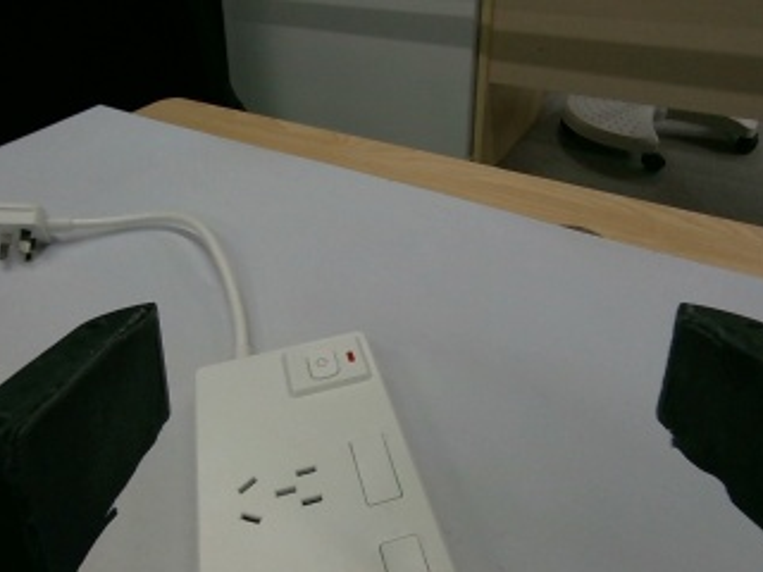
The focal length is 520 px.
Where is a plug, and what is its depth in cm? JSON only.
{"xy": [15, 220], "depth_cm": 35.5}
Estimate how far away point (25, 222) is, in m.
0.356
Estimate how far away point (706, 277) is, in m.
0.312
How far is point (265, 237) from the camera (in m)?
0.374
